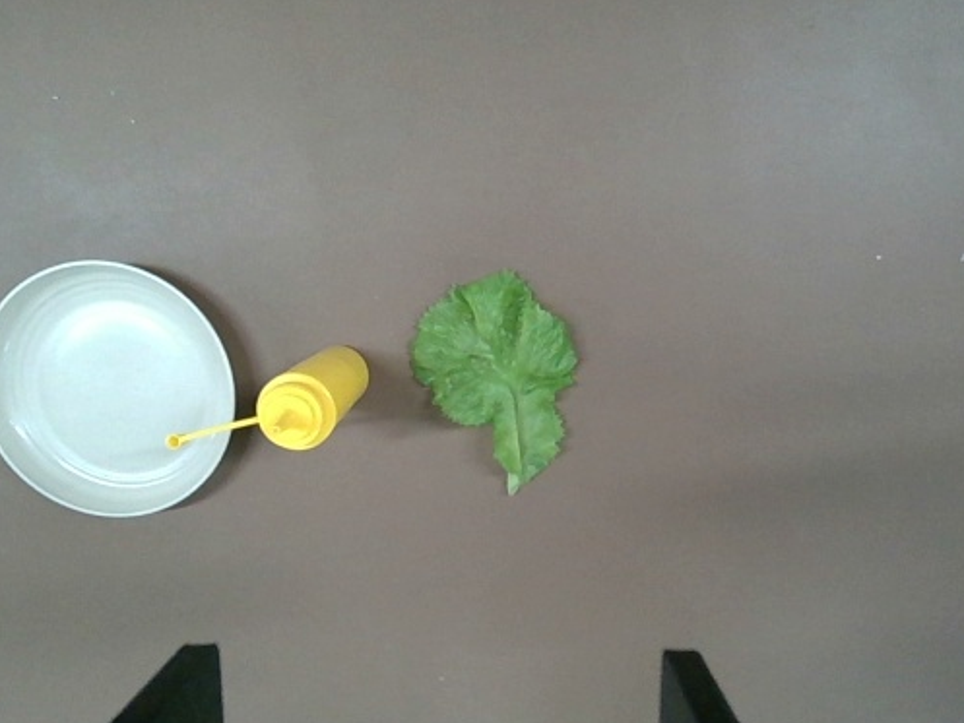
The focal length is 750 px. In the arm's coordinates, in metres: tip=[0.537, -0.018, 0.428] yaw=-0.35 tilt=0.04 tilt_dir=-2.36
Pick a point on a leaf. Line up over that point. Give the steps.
Leaf: pixel (495, 357)
Where the gripper would land: (488, 389)
Gap right in the image ≈ 0.005 m
Gap up in the image ≈ 0.023 m
Image right, in the arm's axes = (cos(yaw), sin(yaw)) = (cos(-0.35), sin(-0.35)) = (0.939, -0.343)
Image up, in the arm's axes = (-sin(yaw), cos(yaw)) = (0.343, 0.939)
Move = gap right · image right + gap up · image up = 0.005 · (0.939, -0.343) + 0.023 · (0.343, 0.939) = (0.013, 0.020) m
Target = tip + move = (0.537, -0.018) + (0.013, 0.020) = (0.550, 0.002) m
Length of the move = √(0.013² + 0.020²) = 0.024 m
Already lined up (within 0.02 m)? 0.024 ≥ 0.02, so no
